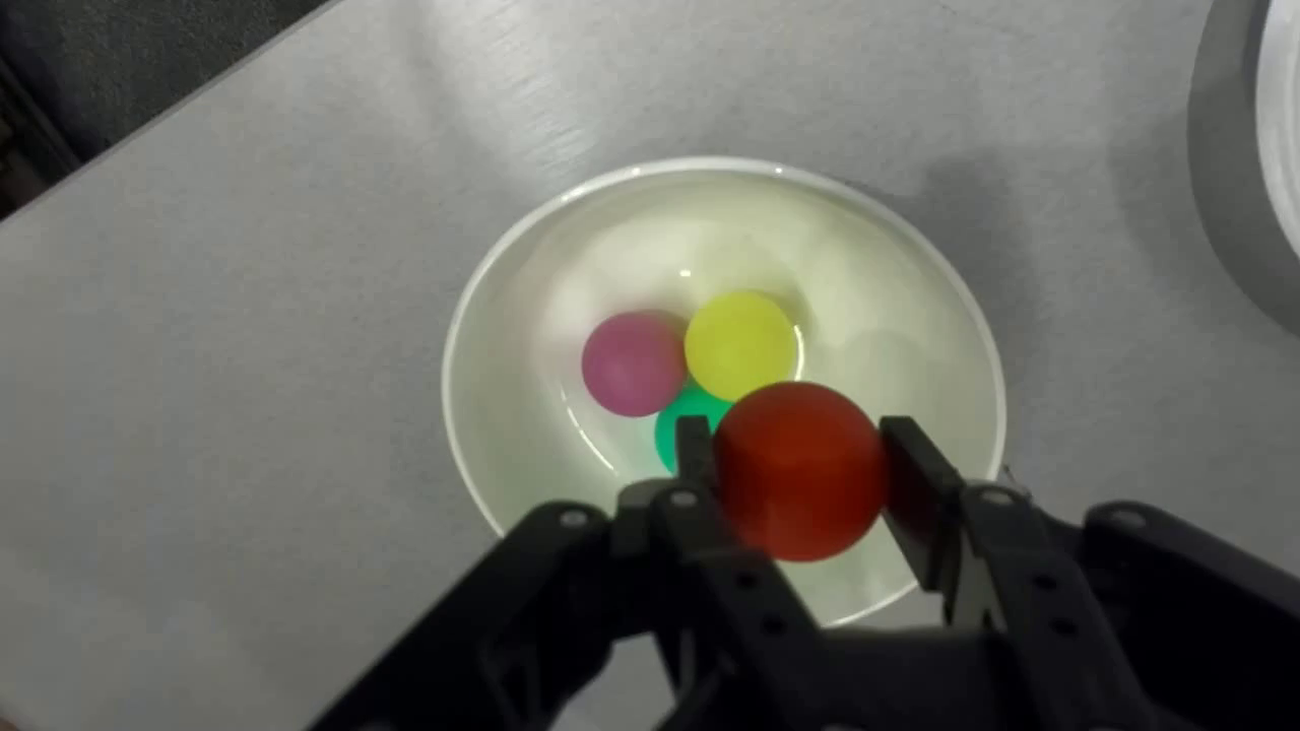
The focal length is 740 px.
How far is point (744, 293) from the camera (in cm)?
25.9
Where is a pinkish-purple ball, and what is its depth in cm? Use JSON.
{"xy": [635, 362], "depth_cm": 26.6}
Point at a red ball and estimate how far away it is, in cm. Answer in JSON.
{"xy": [801, 477], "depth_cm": 15.0}
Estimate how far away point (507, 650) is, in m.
0.09
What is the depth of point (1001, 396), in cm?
21.4
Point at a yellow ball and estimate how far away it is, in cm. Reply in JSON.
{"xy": [740, 345], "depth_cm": 26.2}
